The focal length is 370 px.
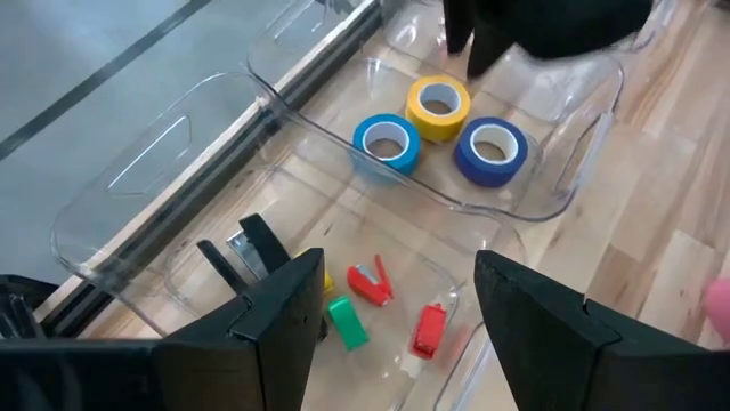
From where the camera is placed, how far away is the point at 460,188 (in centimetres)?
35.4

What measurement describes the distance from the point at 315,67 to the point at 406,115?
0.372 feet

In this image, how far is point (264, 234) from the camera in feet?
0.978

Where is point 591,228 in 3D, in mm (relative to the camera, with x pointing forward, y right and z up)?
(337, 206, -19)

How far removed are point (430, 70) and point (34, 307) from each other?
42.7 cm

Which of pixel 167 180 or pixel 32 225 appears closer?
pixel 167 180

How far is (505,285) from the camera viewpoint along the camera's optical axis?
0.087m

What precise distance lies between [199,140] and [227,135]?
0.095 ft

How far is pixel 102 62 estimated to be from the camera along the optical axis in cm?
159.6

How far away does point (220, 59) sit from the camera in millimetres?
1597

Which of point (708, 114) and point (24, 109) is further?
point (24, 109)

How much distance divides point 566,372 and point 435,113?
344mm

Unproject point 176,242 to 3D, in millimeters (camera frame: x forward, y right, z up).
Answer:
(330, -172, -31)

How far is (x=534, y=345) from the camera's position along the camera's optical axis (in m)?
0.076

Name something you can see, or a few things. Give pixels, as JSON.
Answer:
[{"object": "clear plastic bin", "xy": [570, 171]}]

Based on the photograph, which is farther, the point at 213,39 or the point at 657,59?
the point at 213,39

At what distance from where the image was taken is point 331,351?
29.4 cm

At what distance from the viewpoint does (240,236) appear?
11.96 inches
